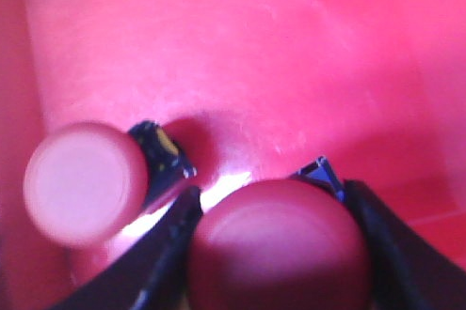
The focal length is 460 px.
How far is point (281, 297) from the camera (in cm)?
8.4
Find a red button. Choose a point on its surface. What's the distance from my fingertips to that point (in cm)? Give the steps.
Where the fingertips would meet: at (278, 219), depth ≈ 11.7 cm
Red button: at (280, 259), depth ≈ 8.6 cm
Forward = object depth - fingertip depth = 8.6 - 11.7 = -3.1 cm
Right of the fingertips ≈ 0.0 cm
Down from the fingertips ≈ -0.1 cm
Straight-line distance = √(forward² + right² + down²) = √((-3.1)² + 0.0² + (-0.1)²) = 3.1 cm
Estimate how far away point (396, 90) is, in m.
0.22
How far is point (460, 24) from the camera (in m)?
0.23
